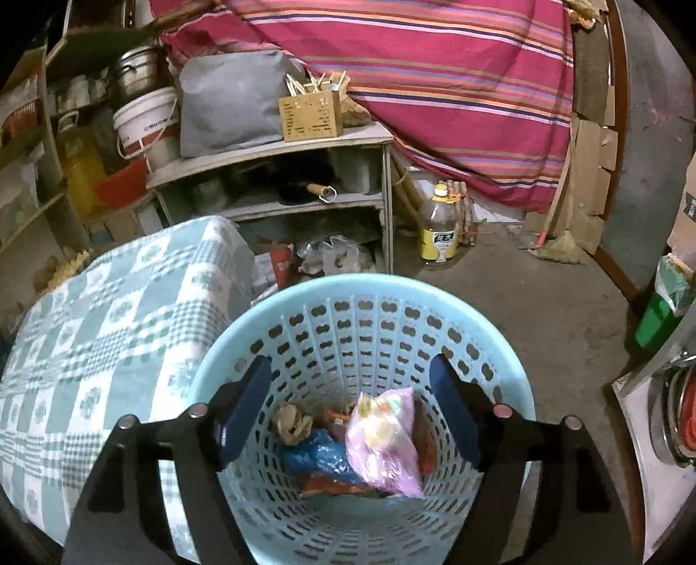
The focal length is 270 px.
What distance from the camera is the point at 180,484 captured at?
0.132ft

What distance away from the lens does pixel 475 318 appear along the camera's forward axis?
0.204 metres

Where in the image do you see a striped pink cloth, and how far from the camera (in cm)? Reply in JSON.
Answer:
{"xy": [435, 78], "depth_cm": 74.2}

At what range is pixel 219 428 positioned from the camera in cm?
6.8

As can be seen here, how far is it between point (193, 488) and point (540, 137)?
1.429 meters

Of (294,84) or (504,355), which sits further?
(294,84)

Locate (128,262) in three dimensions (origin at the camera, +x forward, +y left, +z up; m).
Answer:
(0.387, 0.425, 0.044)

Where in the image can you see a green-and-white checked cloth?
(100, 343)

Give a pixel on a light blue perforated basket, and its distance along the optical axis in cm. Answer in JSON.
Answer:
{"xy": [348, 285], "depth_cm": 25.3}

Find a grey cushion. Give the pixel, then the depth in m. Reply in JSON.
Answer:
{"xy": [235, 100], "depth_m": 0.595}

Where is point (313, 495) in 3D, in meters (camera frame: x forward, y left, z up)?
(0.260, 0.045, -0.266)

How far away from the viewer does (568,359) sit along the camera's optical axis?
0.661m

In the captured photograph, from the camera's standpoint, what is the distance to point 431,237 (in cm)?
96.3

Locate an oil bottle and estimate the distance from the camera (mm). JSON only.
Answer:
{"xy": [440, 226], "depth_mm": 955}

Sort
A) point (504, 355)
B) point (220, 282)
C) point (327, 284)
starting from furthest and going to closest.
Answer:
point (220, 282) → point (327, 284) → point (504, 355)

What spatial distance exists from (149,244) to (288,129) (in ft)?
1.528

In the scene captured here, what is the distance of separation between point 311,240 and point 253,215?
0.241 meters

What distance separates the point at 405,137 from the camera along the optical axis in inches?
37.05

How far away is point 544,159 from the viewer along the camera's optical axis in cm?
93.8

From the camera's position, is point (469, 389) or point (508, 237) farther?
point (508, 237)

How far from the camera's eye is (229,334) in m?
0.206

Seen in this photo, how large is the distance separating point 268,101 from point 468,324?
76.0 centimetres

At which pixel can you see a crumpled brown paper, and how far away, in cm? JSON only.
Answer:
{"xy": [293, 424], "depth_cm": 25.8}
